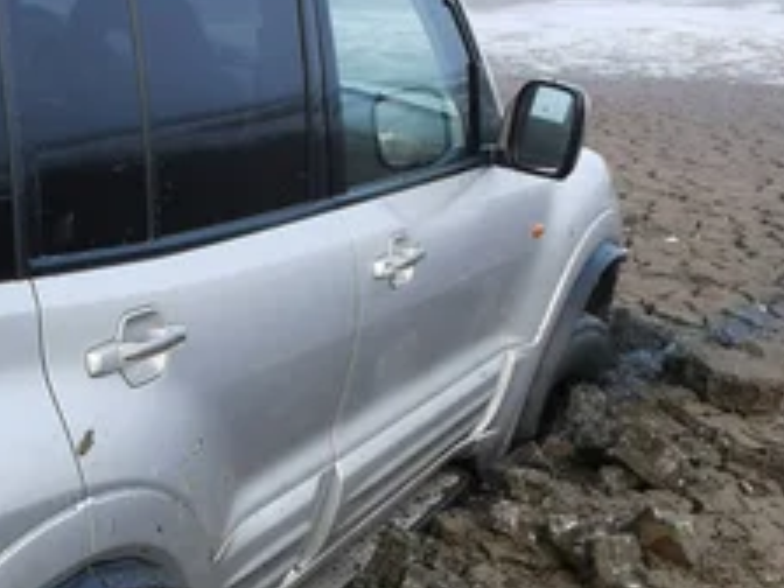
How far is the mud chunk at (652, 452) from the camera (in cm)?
422.7
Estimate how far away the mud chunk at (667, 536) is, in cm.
374.8
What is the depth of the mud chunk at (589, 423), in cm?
440.2
